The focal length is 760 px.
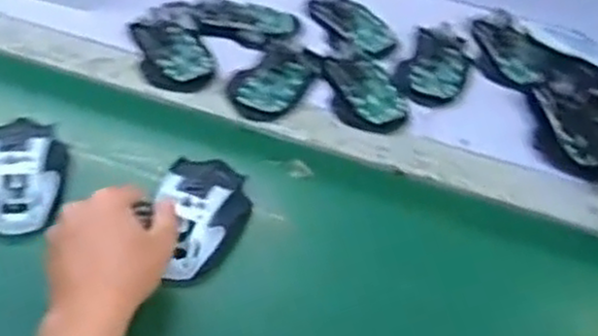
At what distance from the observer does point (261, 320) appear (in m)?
0.564

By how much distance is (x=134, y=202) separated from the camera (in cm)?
53.0

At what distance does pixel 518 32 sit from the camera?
812 mm

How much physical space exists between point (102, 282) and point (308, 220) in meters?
0.204

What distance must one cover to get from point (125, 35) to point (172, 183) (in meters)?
0.225

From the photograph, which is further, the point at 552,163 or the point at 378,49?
the point at 378,49

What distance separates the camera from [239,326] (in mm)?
559

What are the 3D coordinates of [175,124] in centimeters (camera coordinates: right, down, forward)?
(-10.9, -3.8, 66.1)

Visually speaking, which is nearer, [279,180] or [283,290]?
[283,290]

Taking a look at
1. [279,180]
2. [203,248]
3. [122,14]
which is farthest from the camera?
[122,14]

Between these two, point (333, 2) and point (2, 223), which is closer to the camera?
point (2, 223)

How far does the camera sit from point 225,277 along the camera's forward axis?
584mm

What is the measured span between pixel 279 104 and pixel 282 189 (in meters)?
0.104

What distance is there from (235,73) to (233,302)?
25.7cm

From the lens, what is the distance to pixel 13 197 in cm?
57.7

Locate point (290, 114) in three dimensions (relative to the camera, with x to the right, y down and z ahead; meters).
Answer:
(-0.008, -0.050, 0.709)

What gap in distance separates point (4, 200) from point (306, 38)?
14.16 inches

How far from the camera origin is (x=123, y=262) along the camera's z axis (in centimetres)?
47.7

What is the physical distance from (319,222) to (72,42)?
12.39 inches

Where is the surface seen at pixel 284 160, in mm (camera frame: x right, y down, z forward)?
(-13, -6, 658)

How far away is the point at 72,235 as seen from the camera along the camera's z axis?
488 mm

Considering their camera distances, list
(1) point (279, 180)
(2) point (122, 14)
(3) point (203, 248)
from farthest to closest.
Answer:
(2) point (122, 14) → (1) point (279, 180) → (3) point (203, 248)

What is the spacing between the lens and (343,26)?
2.632 ft
